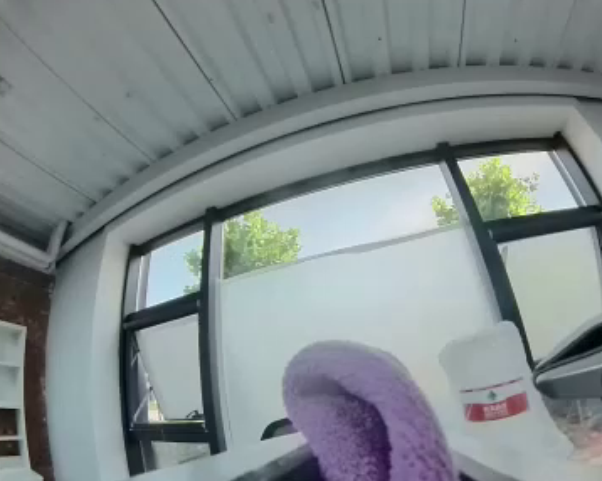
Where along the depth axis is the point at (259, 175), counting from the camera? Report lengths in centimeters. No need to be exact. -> Approximately 173 cm.
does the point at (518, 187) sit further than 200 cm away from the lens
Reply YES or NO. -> NO.
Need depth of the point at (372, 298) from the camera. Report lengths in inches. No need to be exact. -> Approximately 51 in.
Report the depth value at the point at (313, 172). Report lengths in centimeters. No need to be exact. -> Approximately 174 cm.
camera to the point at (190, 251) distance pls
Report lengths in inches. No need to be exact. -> Approximately 81 in.
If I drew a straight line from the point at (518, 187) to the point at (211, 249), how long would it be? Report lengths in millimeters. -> Approximately 2105 mm.
